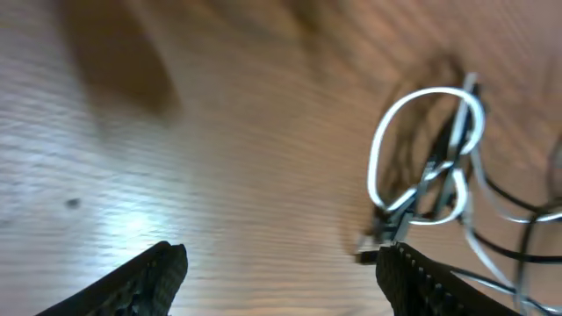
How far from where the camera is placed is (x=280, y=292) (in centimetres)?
21.0

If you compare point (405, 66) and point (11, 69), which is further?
point (405, 66)

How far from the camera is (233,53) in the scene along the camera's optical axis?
0.13 metres

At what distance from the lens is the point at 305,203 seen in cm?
18.6

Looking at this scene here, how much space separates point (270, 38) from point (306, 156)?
70 mm

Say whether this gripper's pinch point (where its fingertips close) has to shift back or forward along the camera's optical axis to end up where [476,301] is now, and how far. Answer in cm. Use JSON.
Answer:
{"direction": "back", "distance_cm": 3.7}

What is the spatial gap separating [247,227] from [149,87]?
9.6 centimetres

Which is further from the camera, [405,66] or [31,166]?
[405,66]

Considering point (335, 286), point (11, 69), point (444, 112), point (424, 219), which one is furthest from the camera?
point (424, 219)

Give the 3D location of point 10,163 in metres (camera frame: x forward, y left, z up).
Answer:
(0.109, 0.105, -0.002)

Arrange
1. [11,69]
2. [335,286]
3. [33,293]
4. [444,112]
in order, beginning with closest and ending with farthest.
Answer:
[11,69] < [33,293] < [444,112] < [335,286]

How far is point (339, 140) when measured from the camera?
0.18m

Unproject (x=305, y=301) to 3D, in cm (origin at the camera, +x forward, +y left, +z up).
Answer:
(22.8, -1.8, -11.5)

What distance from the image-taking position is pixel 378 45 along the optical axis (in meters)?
0.16

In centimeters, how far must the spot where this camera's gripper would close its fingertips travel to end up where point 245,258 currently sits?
9.4

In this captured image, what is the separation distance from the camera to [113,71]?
11.2 cm

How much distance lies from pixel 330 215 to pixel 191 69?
0.13 meters

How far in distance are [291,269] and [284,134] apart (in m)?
0.10

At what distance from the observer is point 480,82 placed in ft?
0.72

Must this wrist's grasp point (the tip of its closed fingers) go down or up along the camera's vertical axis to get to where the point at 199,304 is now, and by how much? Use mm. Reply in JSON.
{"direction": "down", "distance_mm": 59}

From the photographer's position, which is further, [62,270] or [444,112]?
[444,112]

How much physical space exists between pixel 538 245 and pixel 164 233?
56.4cm

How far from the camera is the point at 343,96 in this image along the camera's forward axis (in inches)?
6.57

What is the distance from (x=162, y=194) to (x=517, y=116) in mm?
314

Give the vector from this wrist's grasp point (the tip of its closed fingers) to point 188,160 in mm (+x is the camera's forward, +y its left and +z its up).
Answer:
(45, 45, 33)

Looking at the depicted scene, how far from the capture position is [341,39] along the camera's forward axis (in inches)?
5.99

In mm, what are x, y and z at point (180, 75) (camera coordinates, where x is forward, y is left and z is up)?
(124, 45, 36)
